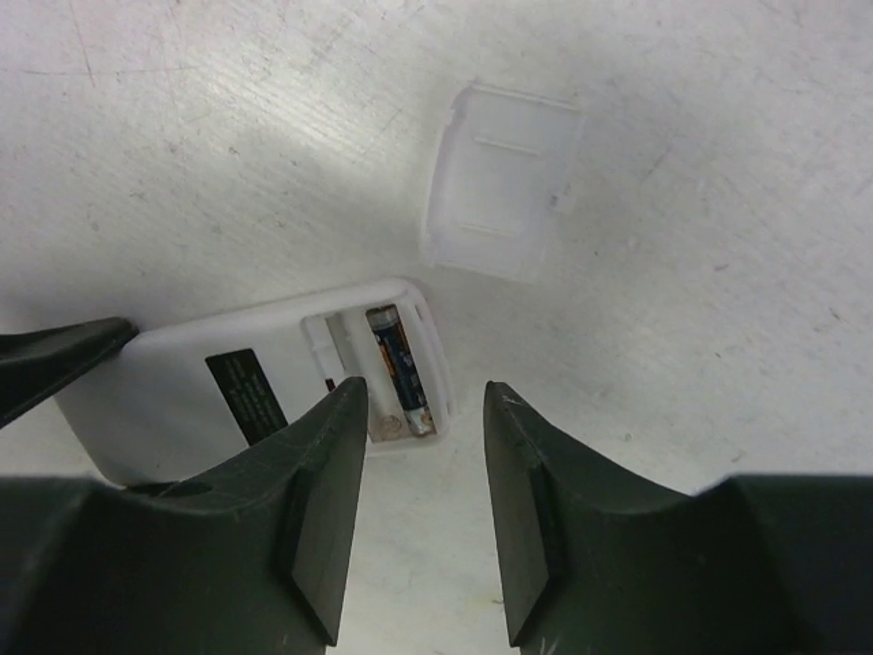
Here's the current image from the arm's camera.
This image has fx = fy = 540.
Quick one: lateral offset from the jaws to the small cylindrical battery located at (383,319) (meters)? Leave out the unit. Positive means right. -0.01
